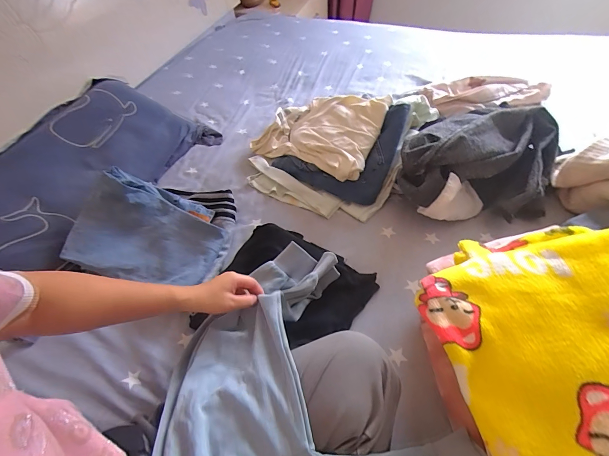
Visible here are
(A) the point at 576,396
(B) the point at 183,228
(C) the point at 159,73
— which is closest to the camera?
(A) the point at 576,396

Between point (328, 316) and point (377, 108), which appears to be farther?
point (377, 108)

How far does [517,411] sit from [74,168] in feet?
3.20

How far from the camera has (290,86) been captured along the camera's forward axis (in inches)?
42.72

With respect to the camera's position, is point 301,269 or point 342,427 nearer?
point 342,427

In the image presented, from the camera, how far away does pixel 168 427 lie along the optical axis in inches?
15.59

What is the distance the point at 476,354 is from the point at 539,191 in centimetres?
45.5

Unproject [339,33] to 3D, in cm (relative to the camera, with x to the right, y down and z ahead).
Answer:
(14.2, -79.9, 128.1)

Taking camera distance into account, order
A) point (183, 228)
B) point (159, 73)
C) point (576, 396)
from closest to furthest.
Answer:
point (576, 396)
point (183, 228)
point (159, 73)

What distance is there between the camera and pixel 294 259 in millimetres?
607

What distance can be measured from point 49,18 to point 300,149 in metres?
0.94

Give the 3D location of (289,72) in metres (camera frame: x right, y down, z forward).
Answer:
(-0.052, -0.556, 1.119)

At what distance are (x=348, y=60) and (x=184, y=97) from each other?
60.2 centimetres

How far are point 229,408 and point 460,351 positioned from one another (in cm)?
29.4

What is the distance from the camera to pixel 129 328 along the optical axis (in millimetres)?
602

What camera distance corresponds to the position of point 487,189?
0.73 meters

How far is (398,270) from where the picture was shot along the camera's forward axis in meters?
0.64

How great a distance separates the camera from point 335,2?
1961 millimetres

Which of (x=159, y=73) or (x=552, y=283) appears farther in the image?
(x=159, y=73)

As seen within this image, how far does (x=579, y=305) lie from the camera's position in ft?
1.23

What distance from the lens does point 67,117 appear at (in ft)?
2.77

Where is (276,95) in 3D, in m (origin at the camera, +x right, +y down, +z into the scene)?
(-0.093, -0.450, 1.062)

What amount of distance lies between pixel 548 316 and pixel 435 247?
0.29 metres
